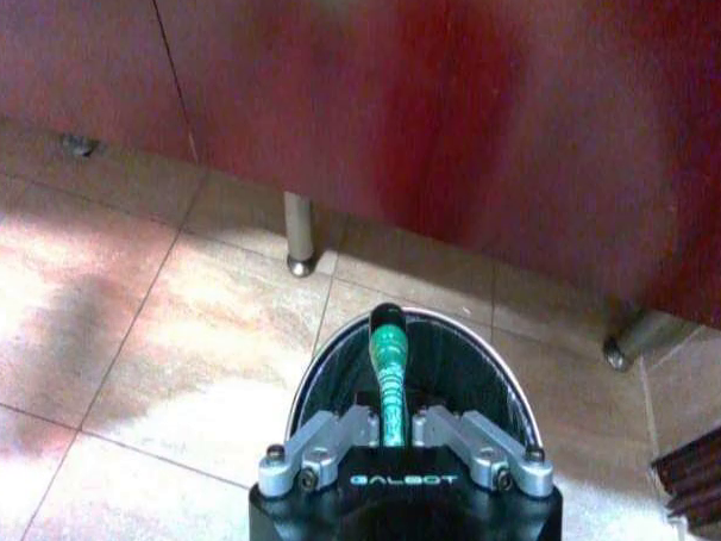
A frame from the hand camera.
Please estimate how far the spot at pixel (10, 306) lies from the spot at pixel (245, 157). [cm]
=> 48.5
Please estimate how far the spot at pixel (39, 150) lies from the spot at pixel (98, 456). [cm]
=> 56.1
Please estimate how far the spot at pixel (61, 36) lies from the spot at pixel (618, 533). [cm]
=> 93.1
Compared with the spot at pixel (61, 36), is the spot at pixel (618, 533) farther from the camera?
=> Yes
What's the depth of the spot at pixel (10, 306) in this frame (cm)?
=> 67.0
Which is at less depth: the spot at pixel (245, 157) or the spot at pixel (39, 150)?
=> spot at pixel (245, 157)
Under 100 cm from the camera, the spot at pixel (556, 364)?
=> Yes
